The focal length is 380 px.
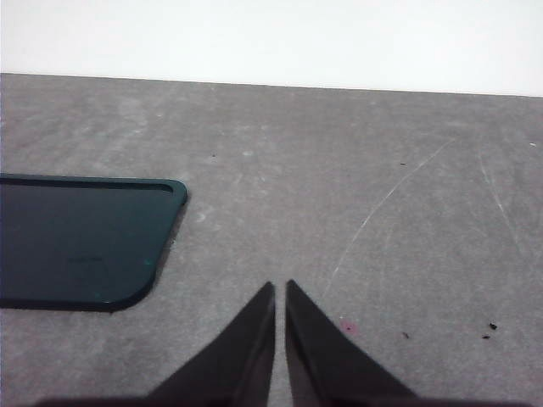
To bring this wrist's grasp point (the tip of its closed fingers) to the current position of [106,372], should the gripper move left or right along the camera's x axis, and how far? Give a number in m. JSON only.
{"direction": "left", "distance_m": 0.100}

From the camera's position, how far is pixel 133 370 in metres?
0.22

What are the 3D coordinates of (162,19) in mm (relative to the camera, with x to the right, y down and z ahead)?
(-194, -307, 643)

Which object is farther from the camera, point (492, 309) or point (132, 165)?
point (132, 165)

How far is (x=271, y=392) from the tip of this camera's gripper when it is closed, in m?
0.12

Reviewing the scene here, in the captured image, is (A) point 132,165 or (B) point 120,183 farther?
(A) point 132,165

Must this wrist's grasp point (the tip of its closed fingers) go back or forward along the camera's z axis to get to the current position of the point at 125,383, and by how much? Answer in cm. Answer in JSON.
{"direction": "forward", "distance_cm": 9.3}

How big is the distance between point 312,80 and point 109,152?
15.24 inches

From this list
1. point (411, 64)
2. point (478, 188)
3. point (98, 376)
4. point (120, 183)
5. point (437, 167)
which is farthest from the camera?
point (411, 64)

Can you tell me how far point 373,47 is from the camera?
2.153 ft

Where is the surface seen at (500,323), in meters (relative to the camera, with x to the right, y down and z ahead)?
(0.152, 0.083, 0.264)

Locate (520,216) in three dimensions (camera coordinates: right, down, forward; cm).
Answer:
(23.6, 1.4, 37.5)

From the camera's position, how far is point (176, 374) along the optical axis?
74mm

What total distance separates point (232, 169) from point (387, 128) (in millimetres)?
249

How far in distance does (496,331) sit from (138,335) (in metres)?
0.23

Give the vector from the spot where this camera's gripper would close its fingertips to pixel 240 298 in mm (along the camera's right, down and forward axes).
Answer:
(-28, 39, 149)

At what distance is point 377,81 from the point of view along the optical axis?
2.250ft

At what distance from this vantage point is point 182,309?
0.856 ft

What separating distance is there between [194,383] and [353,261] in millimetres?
252

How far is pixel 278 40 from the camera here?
0.66 m

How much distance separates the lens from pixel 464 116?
605 mm

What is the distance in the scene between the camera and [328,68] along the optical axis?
676 millimetres

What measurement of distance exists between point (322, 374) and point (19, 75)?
2.639 feet

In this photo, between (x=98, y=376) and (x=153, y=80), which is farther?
(x=153, y=80)

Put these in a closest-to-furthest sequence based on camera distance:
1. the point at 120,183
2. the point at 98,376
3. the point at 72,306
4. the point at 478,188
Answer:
the point at 98,376 < the point at 72,306 < the point at 120,183 < the point at 478,188

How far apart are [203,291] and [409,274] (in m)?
0.16

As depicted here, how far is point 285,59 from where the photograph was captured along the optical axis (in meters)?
0.67
